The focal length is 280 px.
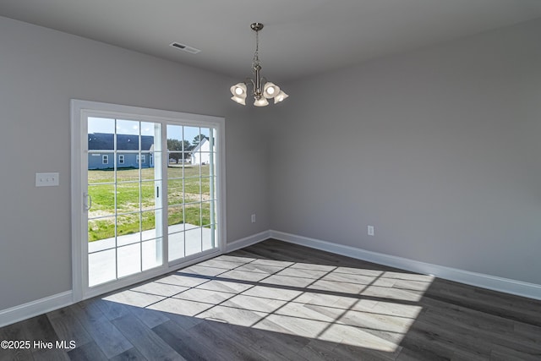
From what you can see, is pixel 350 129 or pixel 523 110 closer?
pixel 523 110

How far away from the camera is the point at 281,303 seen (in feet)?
9.49

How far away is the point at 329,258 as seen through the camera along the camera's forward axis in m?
4.18

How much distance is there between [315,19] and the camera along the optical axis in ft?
8.96

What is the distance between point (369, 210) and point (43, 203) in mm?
3922

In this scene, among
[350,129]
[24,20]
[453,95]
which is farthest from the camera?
[350,129]

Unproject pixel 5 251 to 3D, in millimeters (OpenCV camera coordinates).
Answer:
(-2454, 658, 2576)

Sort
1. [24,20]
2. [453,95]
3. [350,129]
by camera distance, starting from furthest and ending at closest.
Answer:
[350,129]
[453,95]
[24,20]

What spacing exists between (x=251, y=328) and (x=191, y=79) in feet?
10.8

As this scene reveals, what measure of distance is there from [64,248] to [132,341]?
1.33 meters

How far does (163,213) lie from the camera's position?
3.72 metres

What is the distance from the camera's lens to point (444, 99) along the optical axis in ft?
11.0

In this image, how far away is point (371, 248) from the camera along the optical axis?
4031 millimetres

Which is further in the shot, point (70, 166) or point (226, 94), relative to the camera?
point (226, 94)

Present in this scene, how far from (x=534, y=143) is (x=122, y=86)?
4543mm

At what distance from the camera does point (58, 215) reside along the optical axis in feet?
9.43

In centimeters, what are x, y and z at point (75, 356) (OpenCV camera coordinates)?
(-150, 135, 214)

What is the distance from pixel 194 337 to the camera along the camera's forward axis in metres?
2.34

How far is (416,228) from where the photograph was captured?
11.9 feet

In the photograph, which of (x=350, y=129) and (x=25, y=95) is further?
(x=350, y=129)

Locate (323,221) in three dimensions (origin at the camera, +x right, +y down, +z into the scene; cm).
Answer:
(86, 68, 455)

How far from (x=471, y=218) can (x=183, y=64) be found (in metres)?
4.14

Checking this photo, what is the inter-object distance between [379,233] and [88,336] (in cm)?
352
